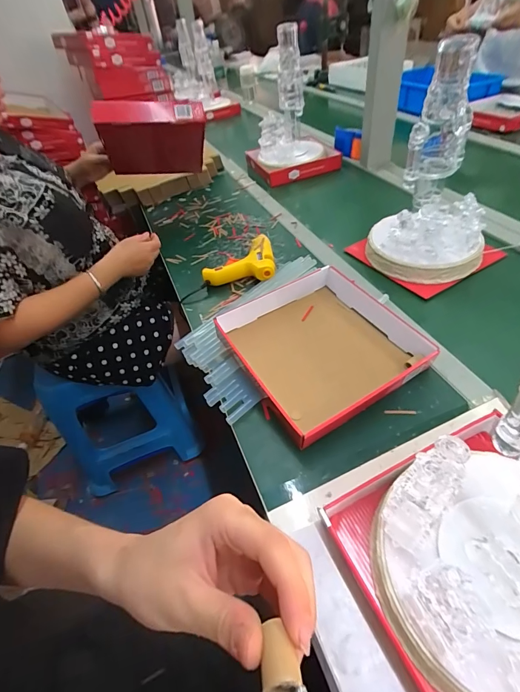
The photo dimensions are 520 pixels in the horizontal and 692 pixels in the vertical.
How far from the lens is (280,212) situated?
920mm

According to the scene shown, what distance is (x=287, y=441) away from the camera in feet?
1.52

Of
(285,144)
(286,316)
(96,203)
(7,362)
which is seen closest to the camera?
(286,316)

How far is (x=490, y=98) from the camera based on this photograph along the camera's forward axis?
1.26 m

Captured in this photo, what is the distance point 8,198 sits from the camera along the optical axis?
0.62m

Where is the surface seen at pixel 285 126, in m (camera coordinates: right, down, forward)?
(0.082, -0.695, 1.117)

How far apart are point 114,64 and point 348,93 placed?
4.203 ft

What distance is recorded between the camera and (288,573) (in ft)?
0.57

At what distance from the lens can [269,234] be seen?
33.32 inches

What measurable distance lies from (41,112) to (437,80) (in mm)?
1413

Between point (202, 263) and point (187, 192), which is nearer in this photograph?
point (202, 263)

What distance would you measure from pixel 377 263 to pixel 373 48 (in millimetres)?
615

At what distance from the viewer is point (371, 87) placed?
3.124ft

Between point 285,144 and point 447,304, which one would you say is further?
point 285,144

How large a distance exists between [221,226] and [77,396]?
0.60 metres

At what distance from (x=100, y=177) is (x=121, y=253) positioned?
0.40 m

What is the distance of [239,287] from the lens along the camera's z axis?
70.8 cm

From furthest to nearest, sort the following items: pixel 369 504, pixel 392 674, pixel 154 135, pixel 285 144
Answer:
1. pixel 285 144
2. pixel 154 135
3. pixel 369 504
4. pixel 392 674

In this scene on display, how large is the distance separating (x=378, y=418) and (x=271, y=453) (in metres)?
0.15

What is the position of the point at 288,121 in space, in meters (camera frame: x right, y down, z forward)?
(0.089, -0.693, 1.089)

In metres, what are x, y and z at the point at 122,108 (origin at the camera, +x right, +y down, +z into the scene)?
(-0.288, -0.496, 0.740)

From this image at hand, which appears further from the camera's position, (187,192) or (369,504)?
(187,192)

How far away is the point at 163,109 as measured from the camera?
0.75m
